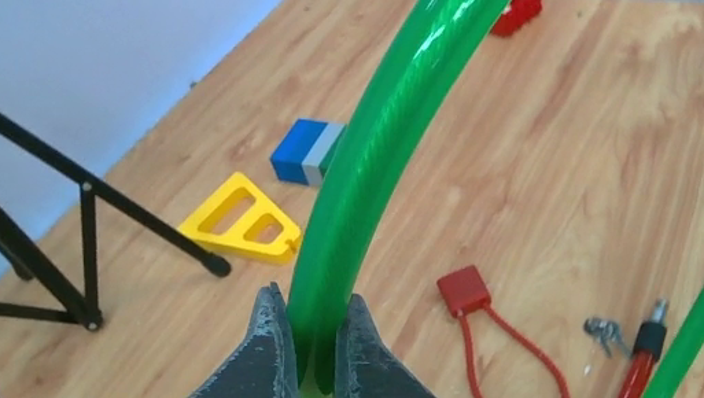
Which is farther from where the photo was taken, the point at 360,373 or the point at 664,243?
the point at 664,243

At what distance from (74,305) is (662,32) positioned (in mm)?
650

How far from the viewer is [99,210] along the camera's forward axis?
0.656 metres

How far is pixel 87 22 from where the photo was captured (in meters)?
0.669

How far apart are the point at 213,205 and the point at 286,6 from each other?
0.418 metres

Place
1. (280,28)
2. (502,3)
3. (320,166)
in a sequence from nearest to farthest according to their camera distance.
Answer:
1. (502,3)
2. (320,166)
3. (280,28)

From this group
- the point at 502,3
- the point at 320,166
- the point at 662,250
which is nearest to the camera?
the point at 502,3

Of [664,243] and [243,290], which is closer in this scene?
[664,243]

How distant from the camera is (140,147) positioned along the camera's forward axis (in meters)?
0.726

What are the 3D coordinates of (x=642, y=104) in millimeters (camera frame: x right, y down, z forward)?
(277, -89, 582)

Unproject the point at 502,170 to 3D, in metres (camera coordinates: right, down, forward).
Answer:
(0.140, -0.026, 0.562)

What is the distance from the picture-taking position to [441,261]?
50.5cm

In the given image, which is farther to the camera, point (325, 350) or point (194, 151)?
point (194, 151)

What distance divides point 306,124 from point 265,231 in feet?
0.422

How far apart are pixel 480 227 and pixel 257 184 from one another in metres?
0.240

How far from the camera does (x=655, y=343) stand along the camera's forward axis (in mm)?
402

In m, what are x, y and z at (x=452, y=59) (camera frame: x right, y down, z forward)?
(0.015, -0.021, 0.092)

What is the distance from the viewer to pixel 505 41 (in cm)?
70.3

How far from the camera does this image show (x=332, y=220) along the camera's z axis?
0.101 metres

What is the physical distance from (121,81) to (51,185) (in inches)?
6.01

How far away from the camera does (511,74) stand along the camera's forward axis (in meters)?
0.659

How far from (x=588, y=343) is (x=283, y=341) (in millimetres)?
374

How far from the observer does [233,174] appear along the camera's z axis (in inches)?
24.45
